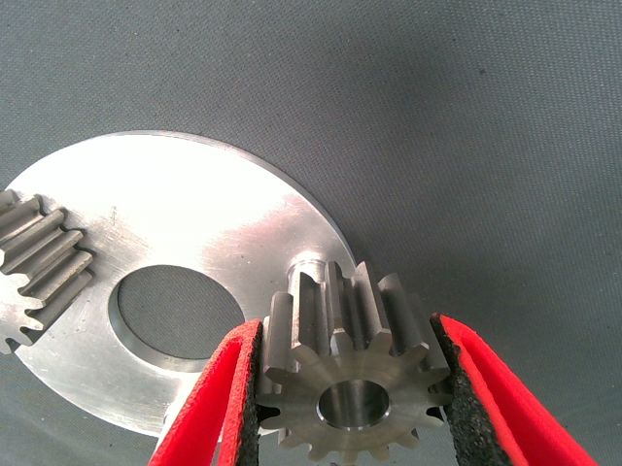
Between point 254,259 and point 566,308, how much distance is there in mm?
117

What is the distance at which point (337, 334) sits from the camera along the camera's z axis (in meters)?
0.072

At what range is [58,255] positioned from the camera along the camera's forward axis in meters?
0.107

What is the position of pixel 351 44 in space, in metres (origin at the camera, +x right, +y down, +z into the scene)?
(0.010, -0.052, 0.099)

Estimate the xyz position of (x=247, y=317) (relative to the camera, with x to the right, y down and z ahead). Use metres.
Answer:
(-0.024, 0.028, 0.134)

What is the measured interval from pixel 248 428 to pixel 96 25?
107 millimetres

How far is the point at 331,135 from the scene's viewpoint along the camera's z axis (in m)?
0.111

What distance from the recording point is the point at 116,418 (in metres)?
0.161

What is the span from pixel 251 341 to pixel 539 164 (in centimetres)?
10.1

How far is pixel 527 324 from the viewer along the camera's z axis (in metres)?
0.143

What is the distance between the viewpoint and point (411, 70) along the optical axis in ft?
0.335

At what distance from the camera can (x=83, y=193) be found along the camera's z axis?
0.112 metres

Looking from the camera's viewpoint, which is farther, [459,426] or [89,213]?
[89,213]

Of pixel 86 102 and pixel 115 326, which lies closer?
pixel 86 102

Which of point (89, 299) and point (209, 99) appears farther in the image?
point (89, 299)

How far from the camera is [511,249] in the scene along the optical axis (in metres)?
0.128

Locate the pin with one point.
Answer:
(309,267)

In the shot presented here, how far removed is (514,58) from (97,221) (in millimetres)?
131
